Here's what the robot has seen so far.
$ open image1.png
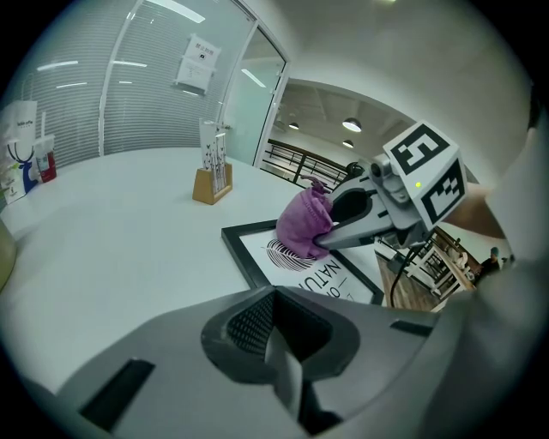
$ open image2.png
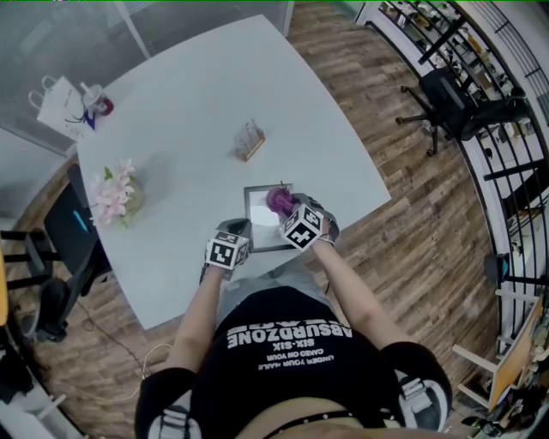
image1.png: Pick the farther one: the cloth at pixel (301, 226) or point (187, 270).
the cloth at pixel (301, 226)
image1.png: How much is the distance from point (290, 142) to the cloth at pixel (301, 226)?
approximately 551cm
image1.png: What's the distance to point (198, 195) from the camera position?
approximately 21cm
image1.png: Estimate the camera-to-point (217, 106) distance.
approximately 101cm
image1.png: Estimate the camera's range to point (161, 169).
approximately 29cm
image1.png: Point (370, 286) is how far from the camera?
approximately 15cm
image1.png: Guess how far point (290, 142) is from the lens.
approximately 466cm
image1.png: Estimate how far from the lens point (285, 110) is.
approximately 380cm
